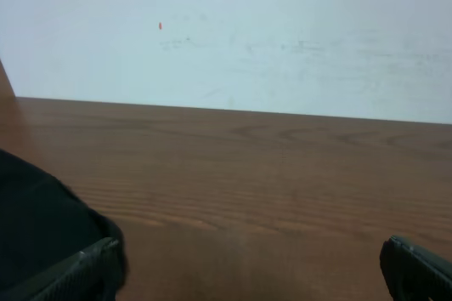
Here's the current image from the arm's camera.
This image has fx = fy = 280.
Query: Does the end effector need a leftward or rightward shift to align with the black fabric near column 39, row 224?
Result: left
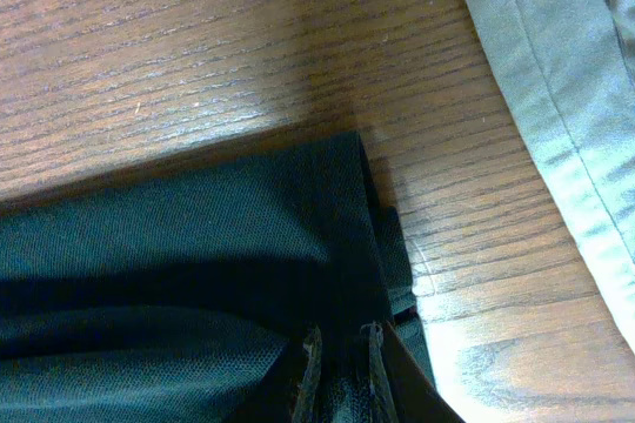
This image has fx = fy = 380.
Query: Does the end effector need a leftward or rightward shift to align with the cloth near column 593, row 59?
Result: right
